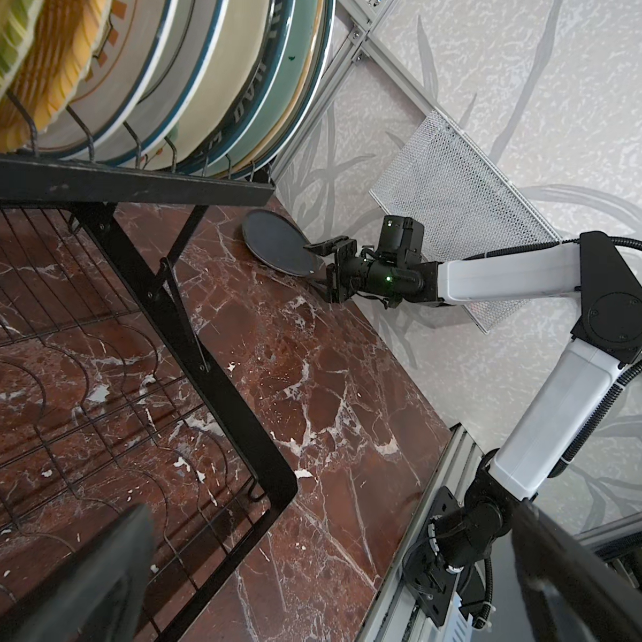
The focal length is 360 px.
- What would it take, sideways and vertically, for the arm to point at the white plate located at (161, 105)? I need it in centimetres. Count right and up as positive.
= [-8.3, 9.6]
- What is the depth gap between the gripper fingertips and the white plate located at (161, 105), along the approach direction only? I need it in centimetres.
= 13.8
